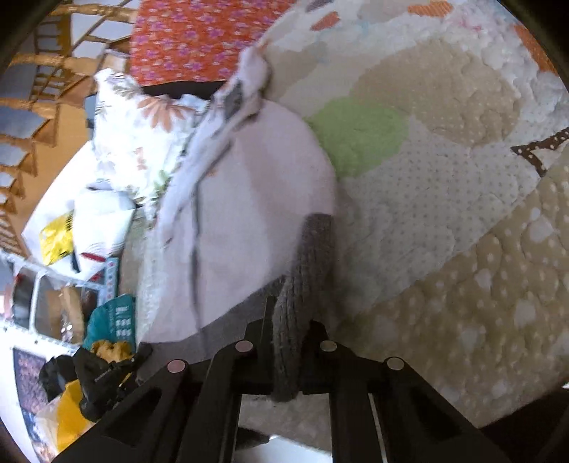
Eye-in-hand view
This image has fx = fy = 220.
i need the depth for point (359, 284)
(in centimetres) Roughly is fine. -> Roughly 11 cm.
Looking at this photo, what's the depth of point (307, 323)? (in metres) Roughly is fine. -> That's 0.09 m.
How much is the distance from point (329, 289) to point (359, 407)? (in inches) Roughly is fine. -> roughly 3 in
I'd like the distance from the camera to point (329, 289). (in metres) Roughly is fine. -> Roughly 0.13 m.
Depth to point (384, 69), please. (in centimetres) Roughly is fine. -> About 11 cm from the camera.
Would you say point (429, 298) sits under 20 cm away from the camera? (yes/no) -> Yes.
